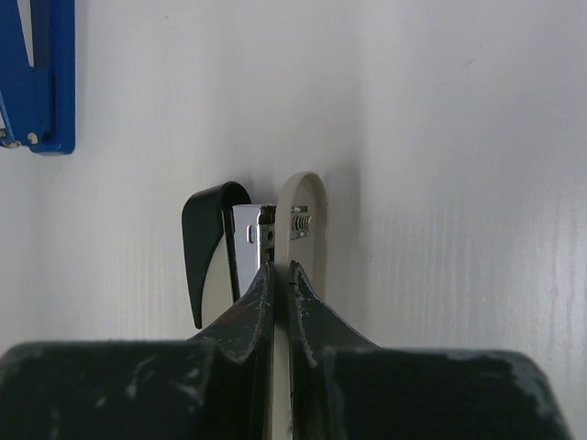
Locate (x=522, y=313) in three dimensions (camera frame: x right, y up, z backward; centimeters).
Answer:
(9.0, -3.5, -13.9)

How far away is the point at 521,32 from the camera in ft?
0.45

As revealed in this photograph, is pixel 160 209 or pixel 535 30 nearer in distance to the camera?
pixel 535 30

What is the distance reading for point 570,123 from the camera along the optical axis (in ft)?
0.43

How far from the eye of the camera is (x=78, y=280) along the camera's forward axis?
225mm

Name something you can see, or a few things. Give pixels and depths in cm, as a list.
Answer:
- small spring (298, 220): 14.5 cm

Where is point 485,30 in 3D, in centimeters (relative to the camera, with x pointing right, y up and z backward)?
(7.6, 7.6, -14.0)

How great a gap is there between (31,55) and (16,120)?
39 mm

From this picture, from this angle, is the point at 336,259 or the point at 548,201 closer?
the point at 548,201

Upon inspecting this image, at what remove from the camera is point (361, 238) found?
0.16 meters

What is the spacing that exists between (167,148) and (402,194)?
12.6 centimetres

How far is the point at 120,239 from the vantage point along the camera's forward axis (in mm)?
211

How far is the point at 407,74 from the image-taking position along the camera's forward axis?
0.15 meters

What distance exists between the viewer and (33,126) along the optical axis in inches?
7.92

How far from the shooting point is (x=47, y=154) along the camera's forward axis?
22.4cm

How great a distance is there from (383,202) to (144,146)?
5.34 inches

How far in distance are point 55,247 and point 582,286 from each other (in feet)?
0.92

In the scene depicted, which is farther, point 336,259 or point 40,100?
point 40,100
